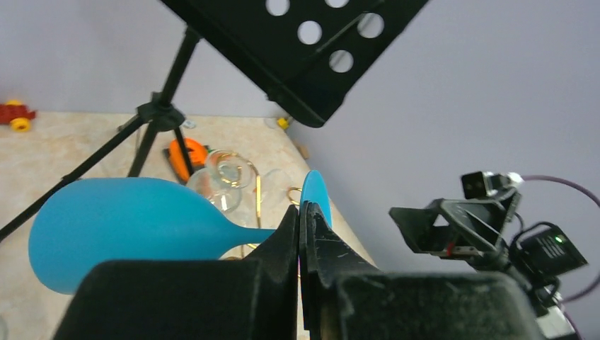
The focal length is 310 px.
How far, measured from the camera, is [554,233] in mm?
390

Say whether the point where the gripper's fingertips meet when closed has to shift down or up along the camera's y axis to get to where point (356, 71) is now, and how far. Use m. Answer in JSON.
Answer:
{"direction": "up", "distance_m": 0.119}

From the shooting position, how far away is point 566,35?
650 millimetres

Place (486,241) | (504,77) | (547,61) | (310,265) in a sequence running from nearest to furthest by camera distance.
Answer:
(310,265)
(486,241)
(547,61)
(504,77)

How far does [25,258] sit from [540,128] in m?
1.03

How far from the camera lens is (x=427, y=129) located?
2.861ft

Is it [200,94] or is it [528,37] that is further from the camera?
[200,94]

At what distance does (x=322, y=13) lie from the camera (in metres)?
0.30

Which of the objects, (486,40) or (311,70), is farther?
(486,40)

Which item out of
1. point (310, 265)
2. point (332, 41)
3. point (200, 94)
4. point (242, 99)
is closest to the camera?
point (310, 265)

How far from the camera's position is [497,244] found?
36.3cm

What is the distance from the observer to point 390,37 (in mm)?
290

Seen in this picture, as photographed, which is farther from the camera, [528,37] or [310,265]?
[528,37]

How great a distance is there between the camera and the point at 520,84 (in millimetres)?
714

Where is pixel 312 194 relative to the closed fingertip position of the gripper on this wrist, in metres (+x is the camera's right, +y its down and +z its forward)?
(0.004, -0.006, 0.022)

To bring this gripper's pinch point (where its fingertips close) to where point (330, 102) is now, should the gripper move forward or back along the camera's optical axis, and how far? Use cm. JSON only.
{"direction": "forward", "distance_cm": 17.9}

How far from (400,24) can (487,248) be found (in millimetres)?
267

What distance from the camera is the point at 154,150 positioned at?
0.73 m

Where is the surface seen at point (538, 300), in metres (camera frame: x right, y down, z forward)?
(0.330, 0.184, 0.426)

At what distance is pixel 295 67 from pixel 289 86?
0.02m

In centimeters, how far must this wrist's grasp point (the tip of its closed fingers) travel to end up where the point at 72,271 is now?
13.2

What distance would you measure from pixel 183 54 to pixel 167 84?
0.06 meters

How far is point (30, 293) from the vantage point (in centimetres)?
44.4

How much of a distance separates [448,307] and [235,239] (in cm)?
16.3

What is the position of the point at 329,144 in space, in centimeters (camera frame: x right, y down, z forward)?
(8.7, -9.0, 109.8)

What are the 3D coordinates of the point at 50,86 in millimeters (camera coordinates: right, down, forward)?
(-507, -167, 601)

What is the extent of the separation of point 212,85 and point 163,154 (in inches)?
9.33
